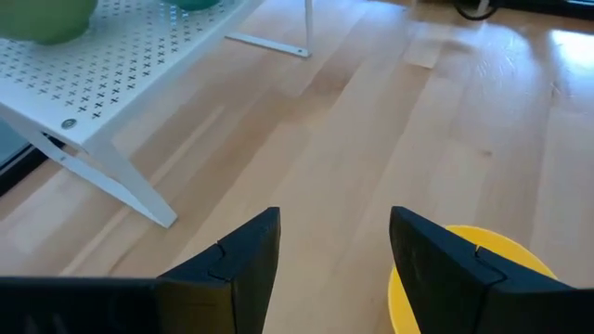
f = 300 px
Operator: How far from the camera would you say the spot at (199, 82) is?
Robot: Somewhere near 43.2 centimeters.
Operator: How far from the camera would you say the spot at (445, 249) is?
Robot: Somewhere near 7.0 centimeters.
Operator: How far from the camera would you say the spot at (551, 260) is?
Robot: Somewhere near 25.8 centimeters.
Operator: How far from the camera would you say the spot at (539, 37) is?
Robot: Somewhere near 43.8 centimeters.
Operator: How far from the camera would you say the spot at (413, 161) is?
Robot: Somewhere near 32.6 centimeters.
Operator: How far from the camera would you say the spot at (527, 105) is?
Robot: Somewhere near 36.4 centimeters.
